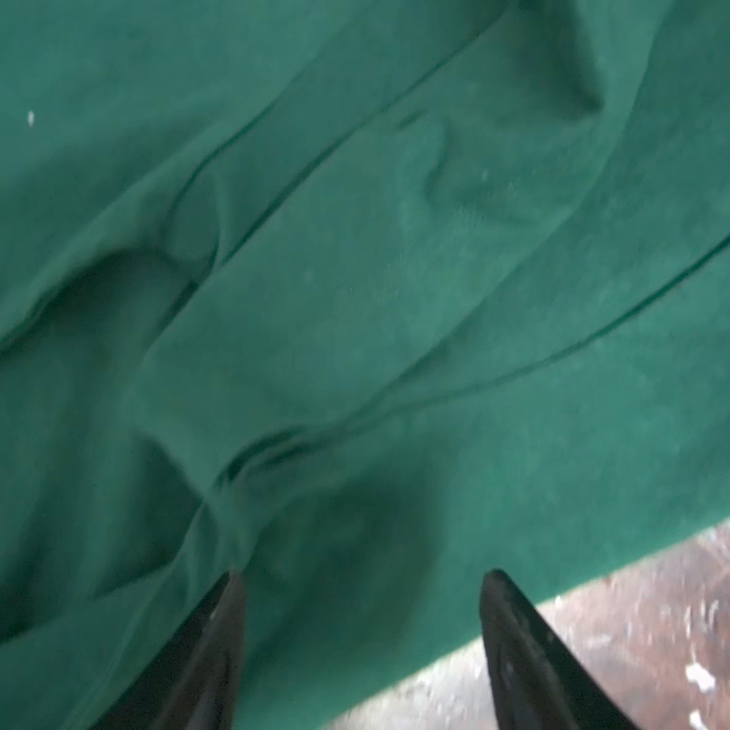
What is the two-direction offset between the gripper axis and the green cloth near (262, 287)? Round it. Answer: You'd move 1 in left and 2 in up.
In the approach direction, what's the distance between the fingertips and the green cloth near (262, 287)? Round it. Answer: Around 2 in forward.
